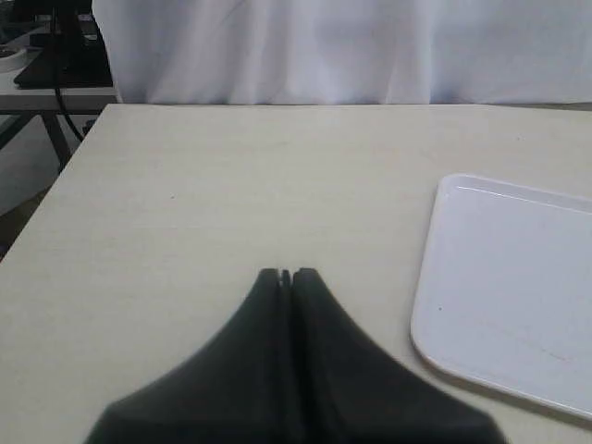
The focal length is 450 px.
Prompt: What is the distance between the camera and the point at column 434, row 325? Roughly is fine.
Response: Approx. 332 millimeters.

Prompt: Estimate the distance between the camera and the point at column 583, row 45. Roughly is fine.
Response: Approx. 613 millimeters.

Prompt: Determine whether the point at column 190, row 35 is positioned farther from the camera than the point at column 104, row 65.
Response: No.

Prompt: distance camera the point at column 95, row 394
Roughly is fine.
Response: Approx. 294 millimeters.

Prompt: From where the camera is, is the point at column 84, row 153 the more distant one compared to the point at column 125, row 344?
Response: Yes.

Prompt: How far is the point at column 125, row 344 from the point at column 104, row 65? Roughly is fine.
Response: Approx. 605 millimeters.

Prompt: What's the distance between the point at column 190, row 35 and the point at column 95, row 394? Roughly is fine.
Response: Approx. 477 millimeters.

